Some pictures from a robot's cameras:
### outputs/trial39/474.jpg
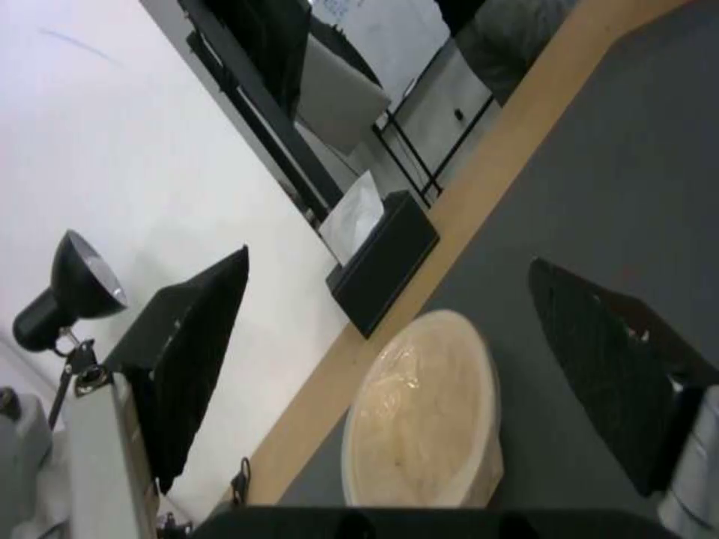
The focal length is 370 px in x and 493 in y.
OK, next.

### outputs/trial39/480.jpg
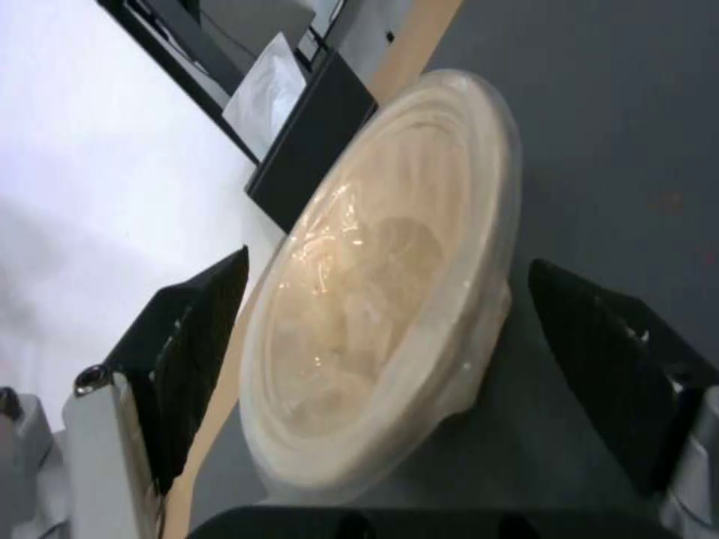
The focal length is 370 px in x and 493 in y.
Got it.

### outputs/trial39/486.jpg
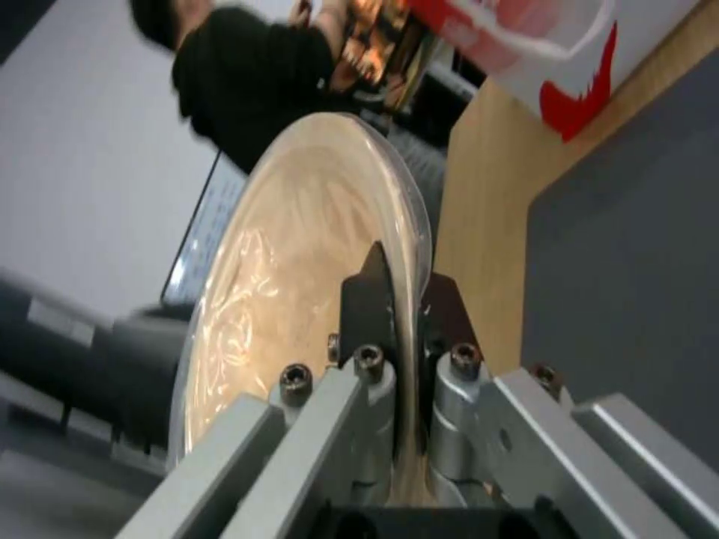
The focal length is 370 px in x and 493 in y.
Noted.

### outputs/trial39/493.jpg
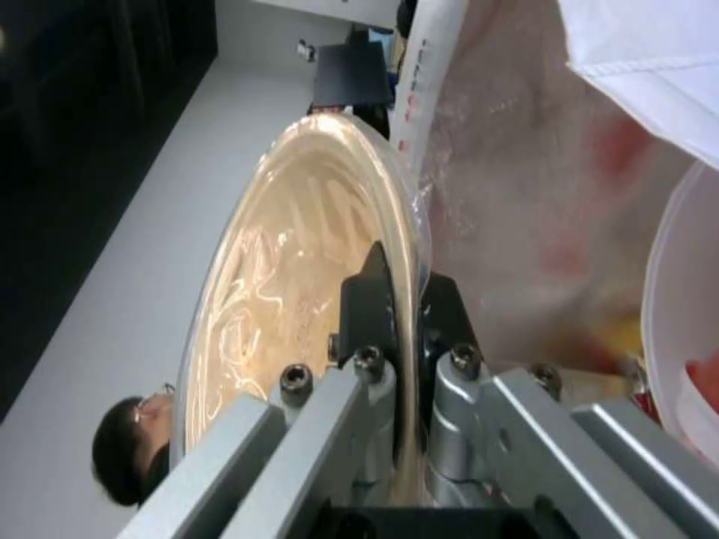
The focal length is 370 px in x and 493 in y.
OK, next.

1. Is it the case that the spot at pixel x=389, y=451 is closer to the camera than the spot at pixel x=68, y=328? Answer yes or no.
yes
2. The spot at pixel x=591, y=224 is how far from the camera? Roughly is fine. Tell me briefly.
Close to 34 cm.
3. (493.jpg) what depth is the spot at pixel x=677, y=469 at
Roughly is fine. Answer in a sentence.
Its depth is about 7 cm.
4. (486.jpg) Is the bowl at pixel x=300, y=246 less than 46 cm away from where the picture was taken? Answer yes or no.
yes
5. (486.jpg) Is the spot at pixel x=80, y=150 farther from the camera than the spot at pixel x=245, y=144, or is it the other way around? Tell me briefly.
Probably the spot at pixel x=80, y=150.
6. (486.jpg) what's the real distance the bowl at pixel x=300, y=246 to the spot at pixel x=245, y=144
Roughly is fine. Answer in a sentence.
I get 89 cm.
